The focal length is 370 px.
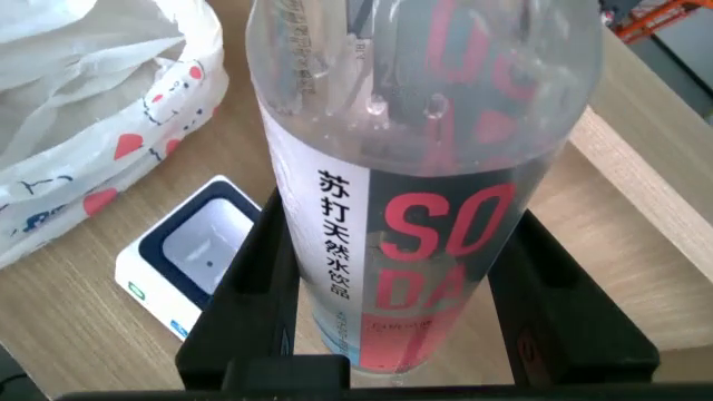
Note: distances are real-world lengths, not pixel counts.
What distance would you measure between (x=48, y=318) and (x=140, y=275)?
0.248 feet

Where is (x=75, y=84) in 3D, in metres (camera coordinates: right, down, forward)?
(-0.273, -0.113, 0.352)

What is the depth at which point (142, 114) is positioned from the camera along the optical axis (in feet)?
0.971

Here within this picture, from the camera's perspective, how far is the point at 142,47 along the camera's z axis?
0.391m

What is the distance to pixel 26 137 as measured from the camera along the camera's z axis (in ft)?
1.016

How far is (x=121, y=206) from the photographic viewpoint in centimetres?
32.6

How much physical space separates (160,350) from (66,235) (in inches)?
4.84

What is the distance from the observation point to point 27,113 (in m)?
0.318

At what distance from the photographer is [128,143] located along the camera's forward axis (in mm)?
287

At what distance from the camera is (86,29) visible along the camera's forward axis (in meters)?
0.364

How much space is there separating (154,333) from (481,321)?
0.357 metres

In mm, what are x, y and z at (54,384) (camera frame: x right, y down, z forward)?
(-211, 130, 253)

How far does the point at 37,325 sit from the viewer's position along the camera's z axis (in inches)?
10.35

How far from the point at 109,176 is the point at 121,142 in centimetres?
3.0

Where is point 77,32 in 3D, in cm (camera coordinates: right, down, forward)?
(-27.6, -16.6, 35.9)

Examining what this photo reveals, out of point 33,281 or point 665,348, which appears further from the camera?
point 665,348

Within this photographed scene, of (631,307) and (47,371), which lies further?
(631,307)

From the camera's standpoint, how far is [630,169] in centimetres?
26.6

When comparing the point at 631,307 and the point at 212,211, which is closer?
the point at 212,211

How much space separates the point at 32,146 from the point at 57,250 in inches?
3.76

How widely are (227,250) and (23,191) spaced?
137mm
